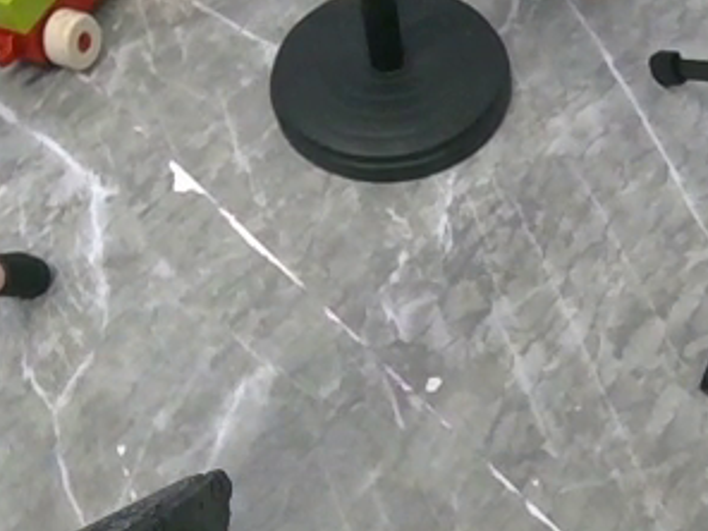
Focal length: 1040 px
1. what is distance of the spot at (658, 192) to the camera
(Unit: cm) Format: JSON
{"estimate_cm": 46.4}
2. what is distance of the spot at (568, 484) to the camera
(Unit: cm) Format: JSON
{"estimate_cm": 39.4}
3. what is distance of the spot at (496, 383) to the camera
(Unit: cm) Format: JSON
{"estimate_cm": 42.4}
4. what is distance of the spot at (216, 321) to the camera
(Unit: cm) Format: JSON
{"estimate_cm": 46.5}
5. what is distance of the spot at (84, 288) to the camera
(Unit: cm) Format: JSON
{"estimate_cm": 48.8}
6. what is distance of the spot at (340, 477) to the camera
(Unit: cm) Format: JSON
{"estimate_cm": 41.4}
